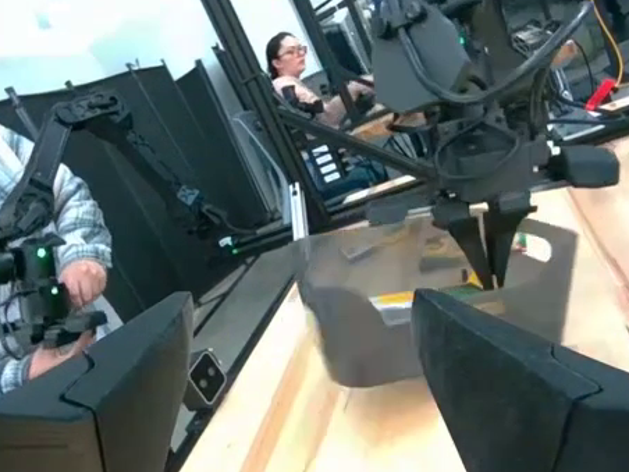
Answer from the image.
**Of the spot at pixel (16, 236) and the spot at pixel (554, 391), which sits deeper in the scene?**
The spot at pixel (16, 236)

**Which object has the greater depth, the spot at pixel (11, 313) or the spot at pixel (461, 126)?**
The spot at pixel (11, 313)

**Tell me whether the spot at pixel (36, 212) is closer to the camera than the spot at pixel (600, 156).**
No

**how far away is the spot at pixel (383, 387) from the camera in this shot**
~39.4cm

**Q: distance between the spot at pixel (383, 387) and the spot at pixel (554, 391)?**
~34.7cm

